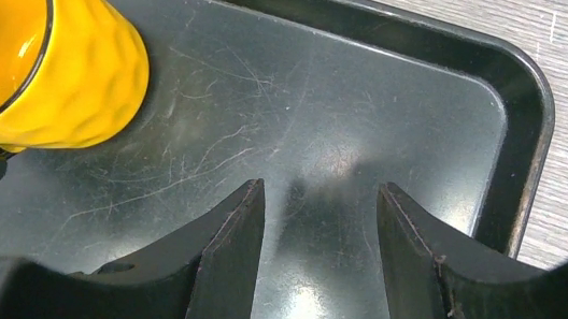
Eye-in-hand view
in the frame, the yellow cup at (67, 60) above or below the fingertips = above
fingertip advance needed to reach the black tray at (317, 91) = 85mm
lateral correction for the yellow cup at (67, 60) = left
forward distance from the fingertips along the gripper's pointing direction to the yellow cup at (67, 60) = 44mm
